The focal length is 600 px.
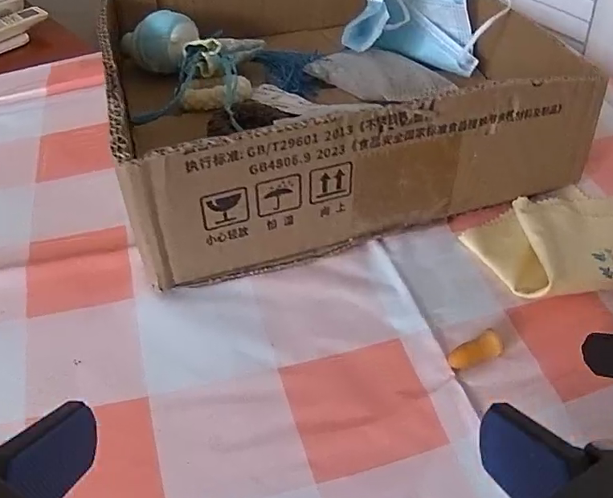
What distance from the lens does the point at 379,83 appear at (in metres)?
0.350

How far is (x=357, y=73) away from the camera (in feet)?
1.199

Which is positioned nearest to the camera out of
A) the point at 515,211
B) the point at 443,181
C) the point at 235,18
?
the point at 443,181

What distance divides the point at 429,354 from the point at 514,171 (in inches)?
4.56

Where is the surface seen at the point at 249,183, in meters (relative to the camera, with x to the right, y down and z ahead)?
(-0.024, -0.028, 0.251)

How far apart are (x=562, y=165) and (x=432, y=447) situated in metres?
0.183

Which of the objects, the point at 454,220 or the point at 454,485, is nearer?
the point at 454,485

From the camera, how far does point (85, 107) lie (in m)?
0.408

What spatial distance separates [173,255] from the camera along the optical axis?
0.262 metres

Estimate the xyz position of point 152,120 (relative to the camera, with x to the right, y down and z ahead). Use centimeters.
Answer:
(-9.4, -8.0, 35.5)

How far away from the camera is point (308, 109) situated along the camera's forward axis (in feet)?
1.139

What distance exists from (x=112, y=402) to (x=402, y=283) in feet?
0.473

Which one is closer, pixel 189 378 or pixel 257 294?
pixel 189 378

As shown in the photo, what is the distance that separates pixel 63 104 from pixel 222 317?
0.803 ft

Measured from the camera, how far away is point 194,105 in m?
0.355

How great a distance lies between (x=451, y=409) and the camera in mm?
234

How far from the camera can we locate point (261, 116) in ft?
1.095

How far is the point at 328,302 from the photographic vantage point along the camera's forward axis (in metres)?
0.277

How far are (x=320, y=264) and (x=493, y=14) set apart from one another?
219 millimetres

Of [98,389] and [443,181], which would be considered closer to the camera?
[98,389]

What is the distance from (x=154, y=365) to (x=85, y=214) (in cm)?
11.5

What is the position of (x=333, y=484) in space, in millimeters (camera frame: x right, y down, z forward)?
(10, 88, 212)

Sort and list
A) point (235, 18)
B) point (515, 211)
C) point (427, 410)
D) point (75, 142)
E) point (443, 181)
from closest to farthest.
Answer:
1. point (427, 410)
2. point (443, 181)
3. point (515, 211)
4. point (75, 142)
5. point (235, 18)
